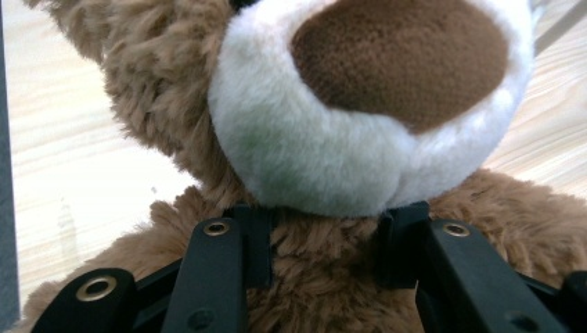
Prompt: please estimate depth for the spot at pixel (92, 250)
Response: 19.9 cm

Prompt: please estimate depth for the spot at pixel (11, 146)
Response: 22.4 cm

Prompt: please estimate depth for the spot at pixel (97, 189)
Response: 21.7 cm

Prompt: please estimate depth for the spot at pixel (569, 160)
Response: 26.9 cm

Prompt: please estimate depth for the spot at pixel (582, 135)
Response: 28.2 cm

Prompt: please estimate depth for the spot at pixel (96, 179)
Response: 22.0 cm

